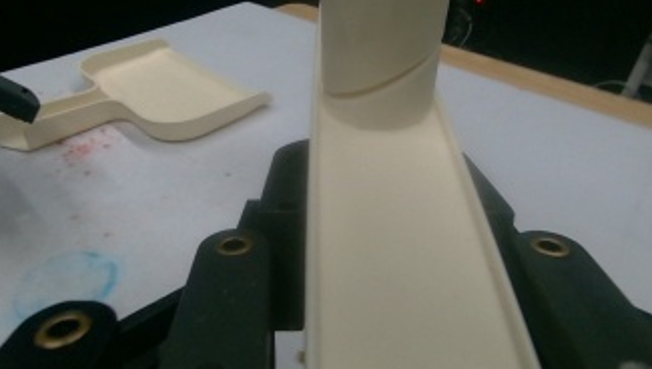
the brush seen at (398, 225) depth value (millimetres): 79
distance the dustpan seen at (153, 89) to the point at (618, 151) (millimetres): 395
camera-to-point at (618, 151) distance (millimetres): 334
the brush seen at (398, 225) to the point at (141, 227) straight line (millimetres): 221
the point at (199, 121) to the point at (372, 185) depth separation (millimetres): 240
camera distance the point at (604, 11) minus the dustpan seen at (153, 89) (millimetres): 1029
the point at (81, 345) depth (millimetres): 58
